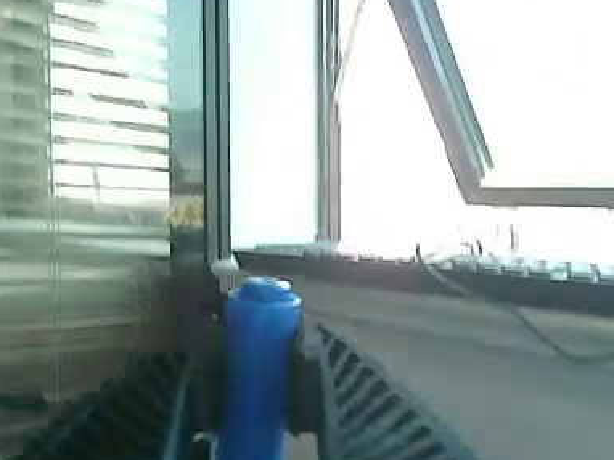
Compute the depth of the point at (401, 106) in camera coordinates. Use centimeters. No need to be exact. Approximately 104 cm.
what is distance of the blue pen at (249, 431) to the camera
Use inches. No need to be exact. About 5 in.
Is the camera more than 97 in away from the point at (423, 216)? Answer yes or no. No.
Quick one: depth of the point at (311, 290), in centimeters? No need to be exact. Roughly 67 cm.
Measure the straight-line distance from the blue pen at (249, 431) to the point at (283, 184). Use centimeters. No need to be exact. 77 cm
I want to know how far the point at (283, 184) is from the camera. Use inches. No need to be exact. The camera is 35 in from the point at (283, 184).
